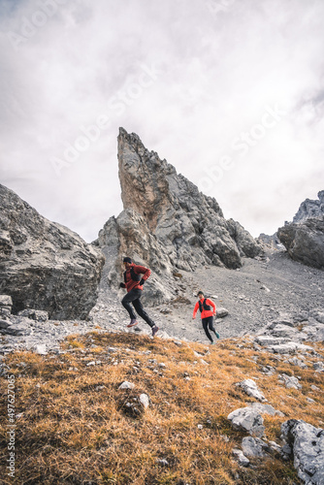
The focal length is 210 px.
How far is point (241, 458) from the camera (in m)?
3.56
